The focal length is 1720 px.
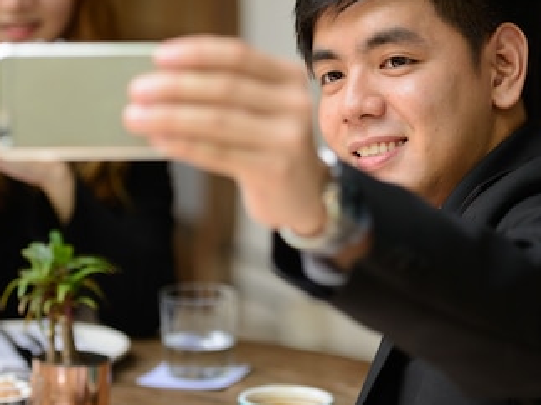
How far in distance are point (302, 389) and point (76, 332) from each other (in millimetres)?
496

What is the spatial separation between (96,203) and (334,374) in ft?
1.92

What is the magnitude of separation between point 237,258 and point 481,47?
340 centimetres

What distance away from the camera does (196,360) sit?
2.44 meters

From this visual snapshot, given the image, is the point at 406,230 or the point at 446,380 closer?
the point at 406,230

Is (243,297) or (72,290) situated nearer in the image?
(72,290)

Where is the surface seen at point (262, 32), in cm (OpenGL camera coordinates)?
(-2, 49, -492)

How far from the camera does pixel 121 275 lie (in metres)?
2.80

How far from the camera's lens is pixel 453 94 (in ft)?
5.78

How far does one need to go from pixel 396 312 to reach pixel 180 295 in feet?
4.01

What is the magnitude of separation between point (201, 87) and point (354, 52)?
25.3 inches

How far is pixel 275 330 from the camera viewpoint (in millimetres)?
5021

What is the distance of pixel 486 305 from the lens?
130 centimetres

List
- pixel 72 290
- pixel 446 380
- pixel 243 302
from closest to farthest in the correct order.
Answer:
pixel 446 380, pixel 72 290, pixel 243 302

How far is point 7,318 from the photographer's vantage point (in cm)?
287

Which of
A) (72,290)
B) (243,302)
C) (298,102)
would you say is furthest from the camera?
(243,302)

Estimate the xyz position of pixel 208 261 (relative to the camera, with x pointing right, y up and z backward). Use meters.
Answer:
(-0.19, -0.18, -5.22)

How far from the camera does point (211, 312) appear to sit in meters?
2.48

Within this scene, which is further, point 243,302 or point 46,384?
point 243,302

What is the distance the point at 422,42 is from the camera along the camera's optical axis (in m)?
1.76

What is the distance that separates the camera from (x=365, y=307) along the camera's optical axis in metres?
1.30

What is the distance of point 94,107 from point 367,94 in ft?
1.96

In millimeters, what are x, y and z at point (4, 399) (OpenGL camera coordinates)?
(-319, -236, -2064)
